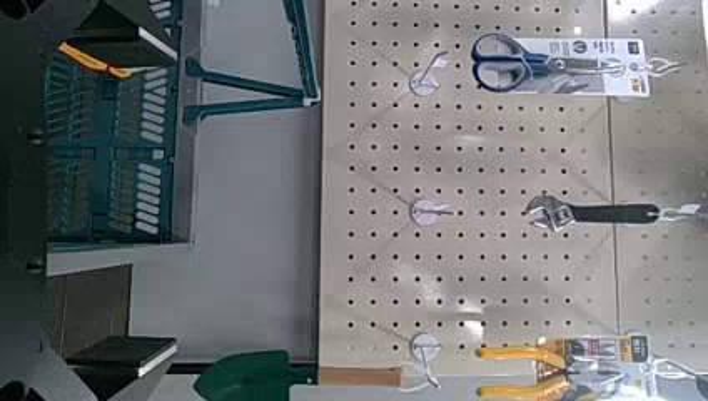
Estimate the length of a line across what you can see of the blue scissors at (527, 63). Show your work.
Physical size ≈ 17.4 cm
Edge pixels: (475, 63), (623, 63)
Size in pixels = 623 - 475 = 148 px
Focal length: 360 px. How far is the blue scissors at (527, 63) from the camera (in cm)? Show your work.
Distance from the camera = focal length × physical size / size in pixels = 360 × 17.4 / 148 = 42.3 cm
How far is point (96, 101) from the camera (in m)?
0.34
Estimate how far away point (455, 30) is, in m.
0.50
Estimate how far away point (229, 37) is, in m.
0.52
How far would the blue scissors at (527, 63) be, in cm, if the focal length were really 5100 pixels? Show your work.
Distance from the camera = focal length × physical size / size in pixels = 5100 × 17.4 / 148 = 599.6 cm
